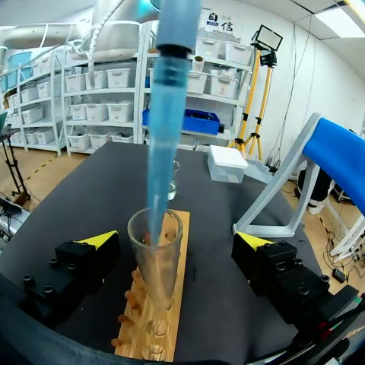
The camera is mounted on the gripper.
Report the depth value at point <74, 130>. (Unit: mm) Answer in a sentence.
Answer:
The distance from the camera to point <74, 130> is 2120mm.
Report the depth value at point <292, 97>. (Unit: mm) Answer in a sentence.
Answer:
The distance from the camera to point <292, 97> is 1747mm.
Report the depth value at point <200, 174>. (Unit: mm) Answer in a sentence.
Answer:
The distance from the camera to point <200, 174> is 499mm.
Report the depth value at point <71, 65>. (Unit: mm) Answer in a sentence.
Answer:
The distance from the camera to point <71, 65> is 1267mm.
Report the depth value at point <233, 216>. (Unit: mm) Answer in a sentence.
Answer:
The distance from the camera to point <233, 216> is 358mm.
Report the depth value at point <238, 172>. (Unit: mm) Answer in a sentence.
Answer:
The distance from the camera to point <238, 172> is 458mm.
